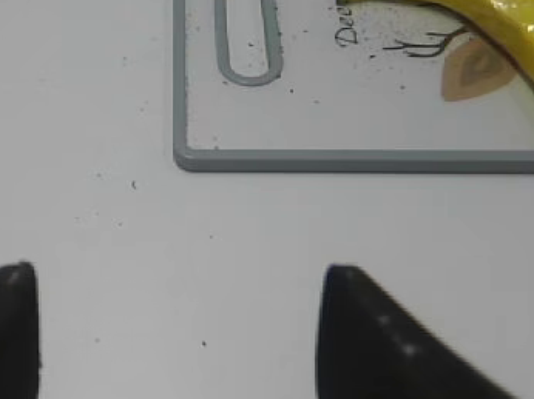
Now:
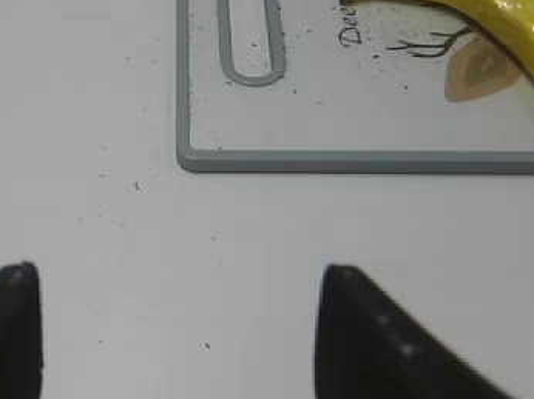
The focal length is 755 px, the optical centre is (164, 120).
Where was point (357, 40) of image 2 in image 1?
[353, 40]
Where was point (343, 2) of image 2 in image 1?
[339, 2]
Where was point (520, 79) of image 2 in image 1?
[516, 78]
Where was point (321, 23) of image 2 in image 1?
[318, 23]
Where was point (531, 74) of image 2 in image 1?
[526, 74]
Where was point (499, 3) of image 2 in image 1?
[494, 3]
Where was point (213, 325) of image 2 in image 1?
[211, 324]
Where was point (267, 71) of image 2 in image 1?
[264, 71]
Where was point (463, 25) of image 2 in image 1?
[459, 25]
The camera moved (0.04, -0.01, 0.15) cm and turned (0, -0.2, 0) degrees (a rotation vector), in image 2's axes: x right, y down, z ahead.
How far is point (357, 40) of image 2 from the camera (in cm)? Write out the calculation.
Match in image 1: (353, 40)
Lens distortion: small
Corrected for the turn = (353, 40) rotated by (0, 0.2, 0) degrees = (356, 40)
Disparity in x = 356 − 357 = -1 px, too small to triangulate
Depth ≈ 47.6 cm
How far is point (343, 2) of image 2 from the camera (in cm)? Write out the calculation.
Match in image 1: (339, 2)
Lens distortion: small
Corrected for the turn = (339, 2) rotated by (0, 0.2, 0) degrees = (342, 2)
Disparity in x = 342 − 343 = -1 px, too small to triangulate
Depth ≈ 50.0 cm
